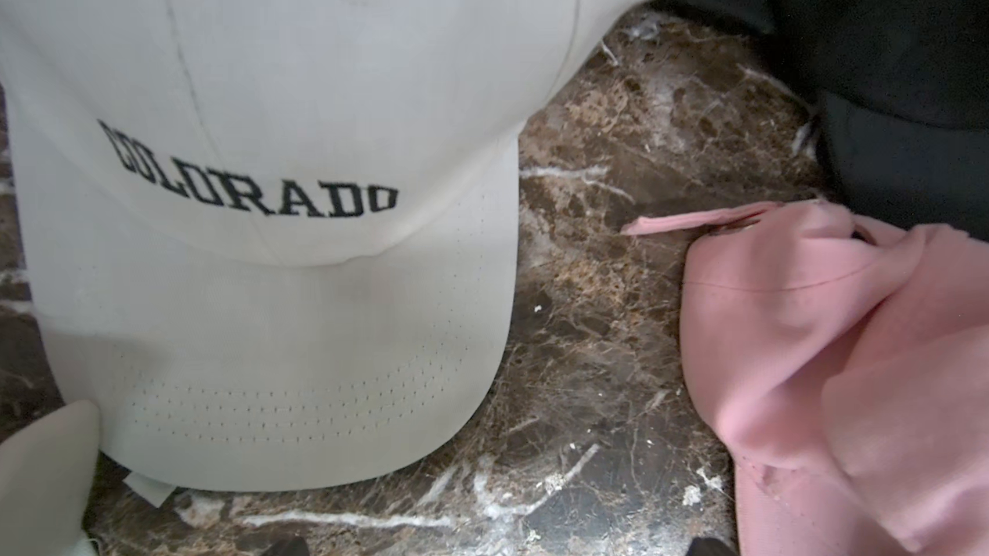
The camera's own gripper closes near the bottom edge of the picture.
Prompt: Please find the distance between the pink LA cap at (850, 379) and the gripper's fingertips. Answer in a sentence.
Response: The distance from the fingertips to the pink LA cap at (850, 379) is 4.7 in.

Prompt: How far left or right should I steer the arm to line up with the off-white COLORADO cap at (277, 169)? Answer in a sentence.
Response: Laterally, the off-white COLORADO cap at (277, 169) lies away from the gripper tips by 2.1 in to the left.

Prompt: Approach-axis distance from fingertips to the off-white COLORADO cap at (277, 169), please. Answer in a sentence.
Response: The forward distance from the fingertips along the gripper's pointing direction to the off-white COLORADO cap at (277, 169) is 1.4 in.

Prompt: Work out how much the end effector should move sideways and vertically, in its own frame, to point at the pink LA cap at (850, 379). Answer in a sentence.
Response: The alignment correction needed for the pink LA cap at (850, 379) in the end effector's frame is 4.4 in to the right and 0.8 in up.

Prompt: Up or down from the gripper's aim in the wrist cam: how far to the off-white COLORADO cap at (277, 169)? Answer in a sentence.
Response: To line the gripper up with the off-white COLORADO cap at (277, 169) in its own frame, it must move 3.1 in up.

